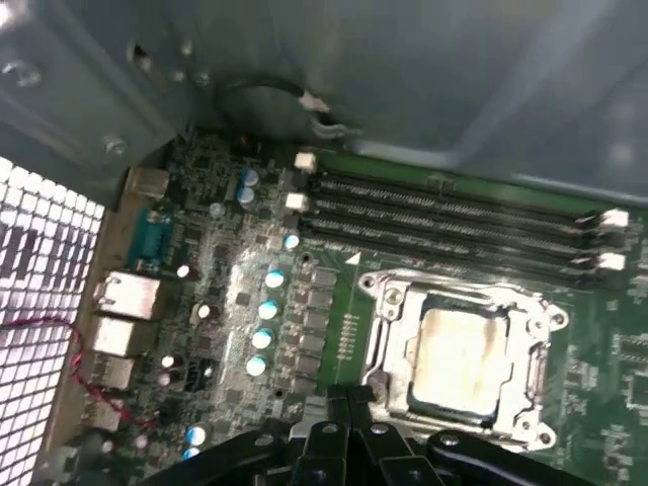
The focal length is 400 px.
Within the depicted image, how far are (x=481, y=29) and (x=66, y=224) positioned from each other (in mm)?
153

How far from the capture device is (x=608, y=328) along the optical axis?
0.195 m

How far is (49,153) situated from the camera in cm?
13.0

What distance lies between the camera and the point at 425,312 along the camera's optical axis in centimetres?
19.2

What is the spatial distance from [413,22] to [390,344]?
13.4 cm

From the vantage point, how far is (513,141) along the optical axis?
0.167m

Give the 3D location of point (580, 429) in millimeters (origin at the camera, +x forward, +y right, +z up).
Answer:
(189, 123, -86)

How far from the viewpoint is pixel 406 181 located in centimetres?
20.6

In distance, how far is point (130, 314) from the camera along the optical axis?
17.2 centimetres

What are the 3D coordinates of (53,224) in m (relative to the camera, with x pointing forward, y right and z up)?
(0.140, -0.095, 0.009)

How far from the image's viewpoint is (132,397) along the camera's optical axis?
0.607ft

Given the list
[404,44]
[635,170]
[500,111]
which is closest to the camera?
[404,44]

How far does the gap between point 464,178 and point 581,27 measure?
4.13 inches

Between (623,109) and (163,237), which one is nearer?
(623,109)

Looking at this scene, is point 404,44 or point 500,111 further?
point 500,111

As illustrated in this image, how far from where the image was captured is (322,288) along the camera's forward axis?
0.643 ft

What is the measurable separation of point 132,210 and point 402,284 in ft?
0.438

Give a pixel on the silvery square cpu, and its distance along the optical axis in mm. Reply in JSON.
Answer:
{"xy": [461, 349], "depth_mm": 187}
